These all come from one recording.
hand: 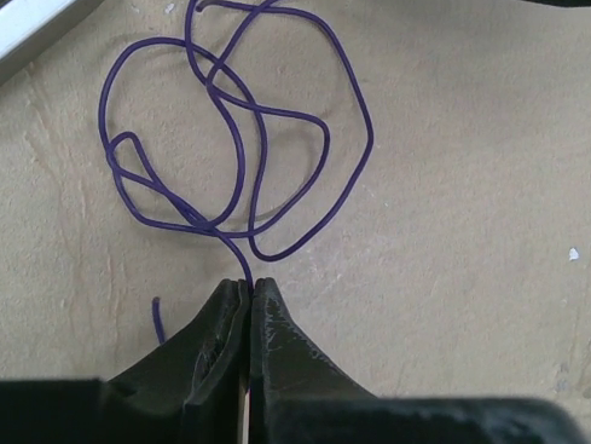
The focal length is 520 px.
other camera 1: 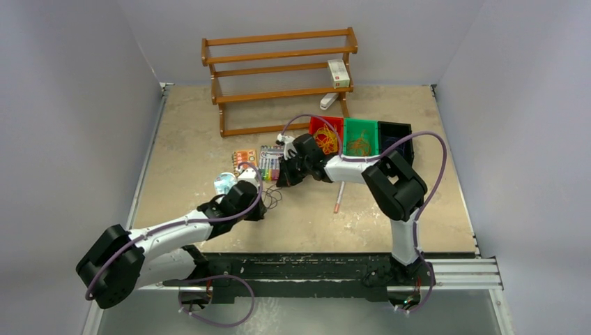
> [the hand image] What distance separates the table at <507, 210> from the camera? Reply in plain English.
Estimated at 0.207 metres.
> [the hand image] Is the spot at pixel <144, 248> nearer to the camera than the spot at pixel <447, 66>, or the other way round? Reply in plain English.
The spot at pixel <144, 248>, by the look of it.
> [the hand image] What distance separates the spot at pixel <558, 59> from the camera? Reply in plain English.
I'd estimate 0.205 metres.
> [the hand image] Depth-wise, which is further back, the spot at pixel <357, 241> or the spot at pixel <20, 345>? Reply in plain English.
The spot at pixel <357, 241> is the more distant one.
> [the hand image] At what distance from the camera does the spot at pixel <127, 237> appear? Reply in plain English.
0.155 metres, roughly.
